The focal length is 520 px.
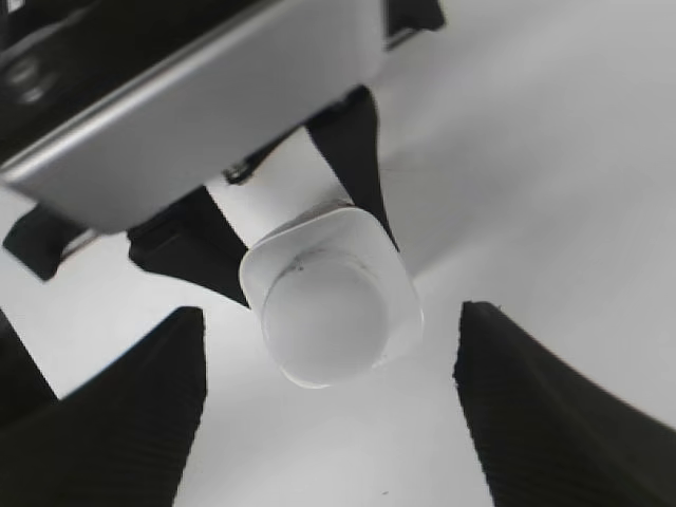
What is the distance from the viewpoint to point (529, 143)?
27.3 cm

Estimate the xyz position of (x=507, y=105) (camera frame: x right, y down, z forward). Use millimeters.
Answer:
(87, -67, 272)

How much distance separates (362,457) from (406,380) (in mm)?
51

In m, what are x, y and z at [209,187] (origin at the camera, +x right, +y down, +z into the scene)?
(-0.071, -0.025, 0.282)

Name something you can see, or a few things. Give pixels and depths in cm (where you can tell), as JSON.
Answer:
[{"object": "cap", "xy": [322, 322], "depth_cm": 15.8}, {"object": "square shoulders", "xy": [391, 290]}]

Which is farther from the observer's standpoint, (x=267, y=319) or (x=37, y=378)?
(x=37, y=378)

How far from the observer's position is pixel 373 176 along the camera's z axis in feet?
0.65

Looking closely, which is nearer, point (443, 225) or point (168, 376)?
point (168, 376)

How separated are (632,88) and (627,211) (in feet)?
0.21

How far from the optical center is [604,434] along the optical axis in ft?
0.23

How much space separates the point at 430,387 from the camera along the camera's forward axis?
287mm

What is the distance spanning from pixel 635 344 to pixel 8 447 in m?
0.30

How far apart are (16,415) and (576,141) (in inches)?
13.51

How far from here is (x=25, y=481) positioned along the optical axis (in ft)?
0.20

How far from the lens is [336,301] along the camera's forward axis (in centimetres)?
15.8

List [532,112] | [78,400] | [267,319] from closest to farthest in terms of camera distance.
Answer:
[78,400], [267,319], [532,112]

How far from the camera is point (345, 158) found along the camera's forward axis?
7.39 inches

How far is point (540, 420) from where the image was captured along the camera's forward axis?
8.0 centimetres
